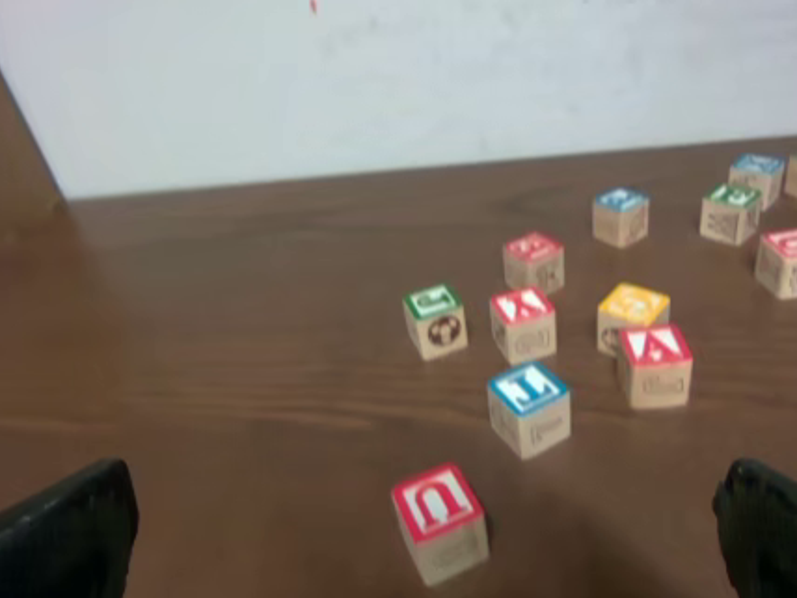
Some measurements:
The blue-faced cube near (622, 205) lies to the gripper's right.
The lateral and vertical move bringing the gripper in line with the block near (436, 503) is 0.007 m right and 0.119 m down.
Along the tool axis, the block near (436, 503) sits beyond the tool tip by 0.111 m.
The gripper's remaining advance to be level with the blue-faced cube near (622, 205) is 0.339 m.
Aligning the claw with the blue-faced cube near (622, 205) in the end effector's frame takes 0.143 m right and 0.069 m down.
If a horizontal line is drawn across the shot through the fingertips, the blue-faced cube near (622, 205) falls above it.
